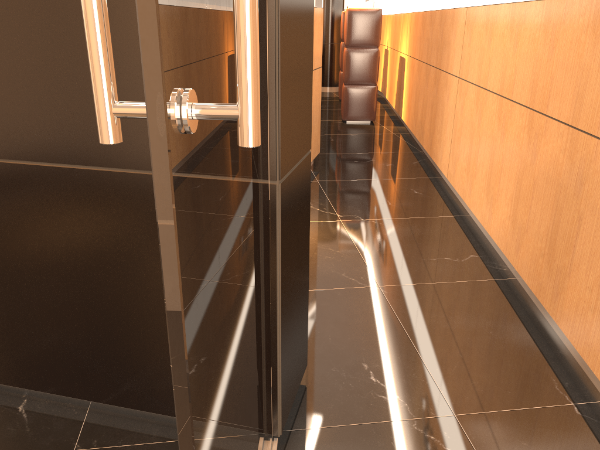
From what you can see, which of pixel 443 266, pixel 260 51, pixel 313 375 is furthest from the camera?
pixel 443 266

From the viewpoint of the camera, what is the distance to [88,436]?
5.88 feet

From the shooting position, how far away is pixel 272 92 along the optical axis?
1317mm

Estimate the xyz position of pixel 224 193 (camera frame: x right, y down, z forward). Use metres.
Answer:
(-0.11, -0.05, 0.77)

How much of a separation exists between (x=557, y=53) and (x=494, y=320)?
4.18 ft

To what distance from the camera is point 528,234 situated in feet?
8.67

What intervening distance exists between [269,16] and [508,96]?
2.15 meters

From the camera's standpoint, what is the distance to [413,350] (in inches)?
89.6

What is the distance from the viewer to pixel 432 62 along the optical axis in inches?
202

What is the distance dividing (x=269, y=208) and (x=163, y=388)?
79 centimetres

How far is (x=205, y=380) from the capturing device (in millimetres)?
674

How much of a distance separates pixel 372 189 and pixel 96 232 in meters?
3.13

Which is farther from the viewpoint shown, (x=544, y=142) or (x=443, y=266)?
(x=443, y=266)

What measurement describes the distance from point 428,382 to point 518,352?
1.60 ft

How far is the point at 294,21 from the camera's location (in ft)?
4.56

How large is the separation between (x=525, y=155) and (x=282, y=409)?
6.10 ft

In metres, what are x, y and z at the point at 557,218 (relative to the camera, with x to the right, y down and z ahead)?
(1.15, -0.03, 2.32)

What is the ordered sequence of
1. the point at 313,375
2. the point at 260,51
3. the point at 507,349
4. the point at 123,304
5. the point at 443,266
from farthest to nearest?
the point at 443,266
the point at 507,349
the point at 313,375
the point at 123,304
the point at 260,51

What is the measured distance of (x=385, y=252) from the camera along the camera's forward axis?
10.6 feet

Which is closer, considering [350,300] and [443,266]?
[350,300]

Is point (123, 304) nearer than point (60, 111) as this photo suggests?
No

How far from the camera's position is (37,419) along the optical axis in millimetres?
1864

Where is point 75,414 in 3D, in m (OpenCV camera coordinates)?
(-0.82, 0.69, 1.89)
